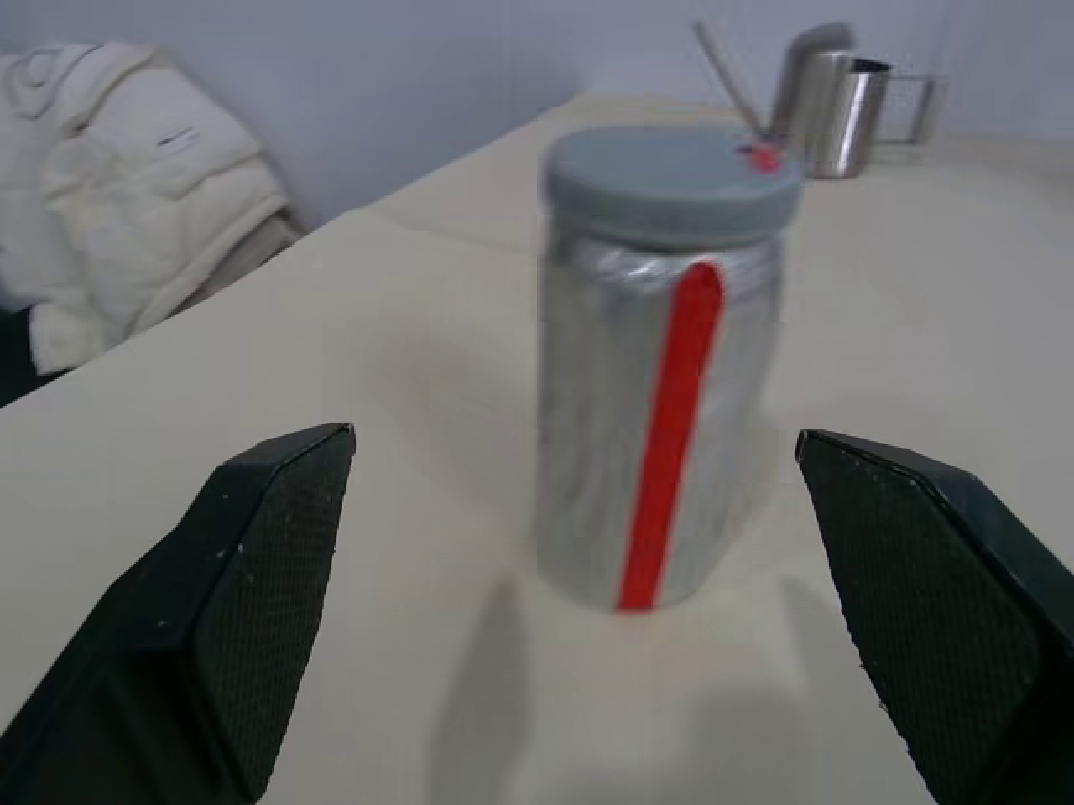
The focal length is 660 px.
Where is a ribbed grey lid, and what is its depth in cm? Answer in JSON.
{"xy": [640, 185], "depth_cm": 11.8}
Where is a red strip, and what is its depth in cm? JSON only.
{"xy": [698, 294], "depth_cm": 12.1}
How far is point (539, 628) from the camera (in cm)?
16.8
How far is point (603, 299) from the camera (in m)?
0.12
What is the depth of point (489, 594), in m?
0.17
